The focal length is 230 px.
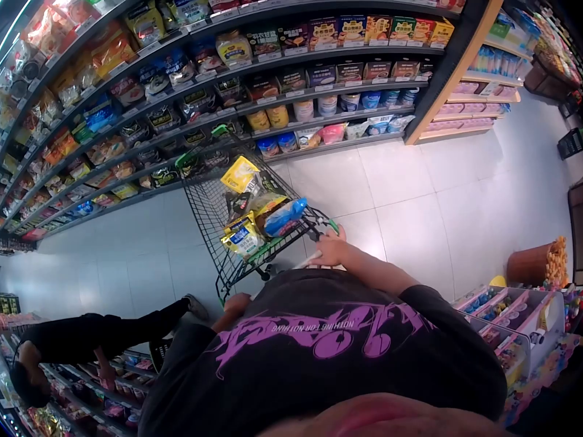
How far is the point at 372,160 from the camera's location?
172.8 centimetres

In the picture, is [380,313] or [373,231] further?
[373,231]

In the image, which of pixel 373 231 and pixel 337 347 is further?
pixel 373 231

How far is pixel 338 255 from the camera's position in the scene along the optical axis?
68.8cm

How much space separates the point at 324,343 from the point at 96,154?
173.2 centimetres

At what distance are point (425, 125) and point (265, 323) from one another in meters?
1.767

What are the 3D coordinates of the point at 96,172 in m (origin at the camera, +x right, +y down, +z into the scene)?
(-1.507, -0.337, 1.232)

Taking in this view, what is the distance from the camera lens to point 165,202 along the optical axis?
1769 millimetres

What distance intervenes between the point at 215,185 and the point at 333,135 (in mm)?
912

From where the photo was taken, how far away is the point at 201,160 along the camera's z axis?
1.642 meters

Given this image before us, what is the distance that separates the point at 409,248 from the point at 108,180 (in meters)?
2.611

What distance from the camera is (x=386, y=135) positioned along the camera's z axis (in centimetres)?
165.9

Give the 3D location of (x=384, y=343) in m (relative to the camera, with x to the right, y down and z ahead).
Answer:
(0.122, 0.160, 0.238)

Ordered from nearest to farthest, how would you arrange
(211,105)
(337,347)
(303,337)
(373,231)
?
(337,347) → (303,337) → (211,105) → (373,231)

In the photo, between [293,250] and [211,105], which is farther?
[293,250]

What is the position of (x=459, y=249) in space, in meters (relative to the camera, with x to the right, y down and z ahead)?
(1.433, 0.280, 1.509)

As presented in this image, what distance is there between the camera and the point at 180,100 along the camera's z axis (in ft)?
3.202

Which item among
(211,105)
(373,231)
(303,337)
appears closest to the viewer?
(303,337)

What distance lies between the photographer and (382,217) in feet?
5.491

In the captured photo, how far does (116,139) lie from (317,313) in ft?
4.884

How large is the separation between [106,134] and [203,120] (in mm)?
681

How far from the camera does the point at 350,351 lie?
0.780ft

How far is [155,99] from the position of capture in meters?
0.820
